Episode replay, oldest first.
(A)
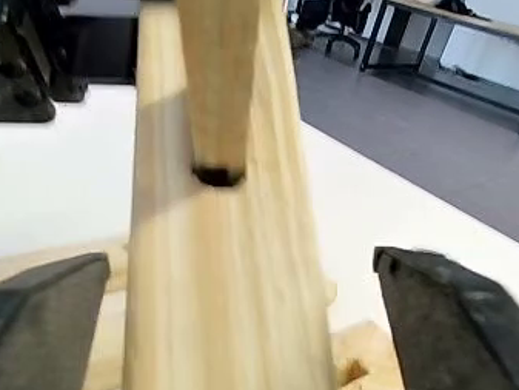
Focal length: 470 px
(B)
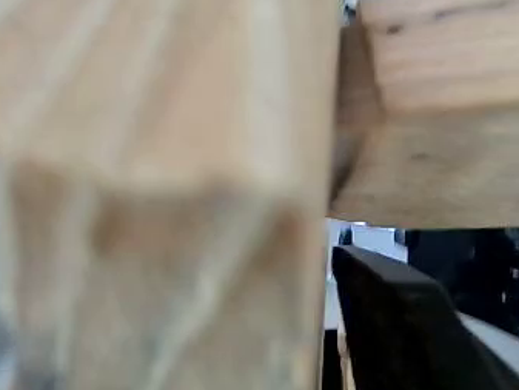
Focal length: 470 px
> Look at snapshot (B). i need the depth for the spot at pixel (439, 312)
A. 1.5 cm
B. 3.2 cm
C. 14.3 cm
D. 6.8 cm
D.
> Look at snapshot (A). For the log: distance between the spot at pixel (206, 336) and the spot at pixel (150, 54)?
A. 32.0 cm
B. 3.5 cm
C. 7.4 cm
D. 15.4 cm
C.
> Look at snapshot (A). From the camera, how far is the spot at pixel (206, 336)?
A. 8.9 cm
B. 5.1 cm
A.
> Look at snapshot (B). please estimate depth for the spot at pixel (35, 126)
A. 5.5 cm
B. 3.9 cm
A.
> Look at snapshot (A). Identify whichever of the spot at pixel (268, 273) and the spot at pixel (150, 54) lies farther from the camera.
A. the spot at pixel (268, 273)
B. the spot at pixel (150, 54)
B.
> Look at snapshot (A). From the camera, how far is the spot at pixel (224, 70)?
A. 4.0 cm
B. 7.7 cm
B.
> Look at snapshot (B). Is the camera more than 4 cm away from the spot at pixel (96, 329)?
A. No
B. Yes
B.
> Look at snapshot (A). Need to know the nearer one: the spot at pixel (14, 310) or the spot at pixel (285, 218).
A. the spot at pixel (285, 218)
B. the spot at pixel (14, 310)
B.
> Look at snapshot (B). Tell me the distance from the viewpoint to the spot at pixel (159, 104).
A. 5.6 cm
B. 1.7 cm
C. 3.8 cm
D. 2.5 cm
A.
